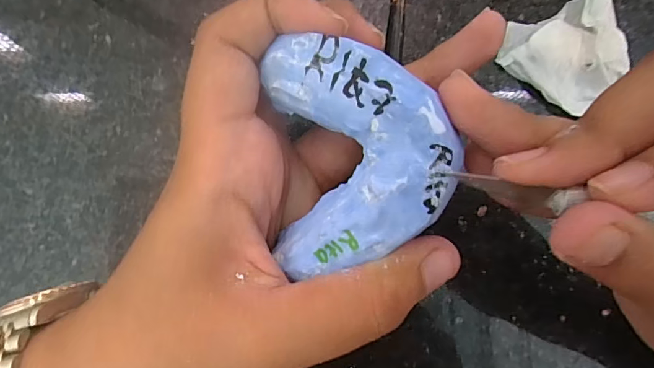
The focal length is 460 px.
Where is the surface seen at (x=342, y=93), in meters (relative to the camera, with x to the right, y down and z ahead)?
(0.004, -0.022, 0.110)

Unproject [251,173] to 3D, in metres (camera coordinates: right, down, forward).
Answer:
(-0.019, -0.003, 0.112)

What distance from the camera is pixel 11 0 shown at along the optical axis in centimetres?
21.5

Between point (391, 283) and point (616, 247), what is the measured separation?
48 mm

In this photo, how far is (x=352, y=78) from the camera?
109mm

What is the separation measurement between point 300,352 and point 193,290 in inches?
1.15

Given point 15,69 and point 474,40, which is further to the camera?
point 15,69

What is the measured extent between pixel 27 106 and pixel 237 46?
0.14 meters

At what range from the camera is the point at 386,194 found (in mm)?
106

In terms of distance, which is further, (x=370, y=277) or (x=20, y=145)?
(x=20, y=145)

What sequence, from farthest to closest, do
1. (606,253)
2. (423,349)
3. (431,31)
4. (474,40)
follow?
1. (431,31)
2. (423,349)
3. (474,40)
4. (606,253)

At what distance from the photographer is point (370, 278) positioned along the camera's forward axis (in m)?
0.11

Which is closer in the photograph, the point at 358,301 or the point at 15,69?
the point at 358,301

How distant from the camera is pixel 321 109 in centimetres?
11.4

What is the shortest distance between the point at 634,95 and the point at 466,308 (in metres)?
0.13

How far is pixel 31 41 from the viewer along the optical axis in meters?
0.21

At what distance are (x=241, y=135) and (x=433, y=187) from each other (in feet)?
0.16

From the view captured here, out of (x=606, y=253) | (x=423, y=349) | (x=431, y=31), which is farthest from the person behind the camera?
(x=431, y=31)

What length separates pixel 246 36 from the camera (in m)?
0.12

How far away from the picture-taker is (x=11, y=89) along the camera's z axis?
20.9cm

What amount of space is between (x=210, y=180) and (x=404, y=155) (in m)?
0.05

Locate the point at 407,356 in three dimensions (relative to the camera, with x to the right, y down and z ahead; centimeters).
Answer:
(3.6, 7.7, 20.2)

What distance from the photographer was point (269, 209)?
122mm
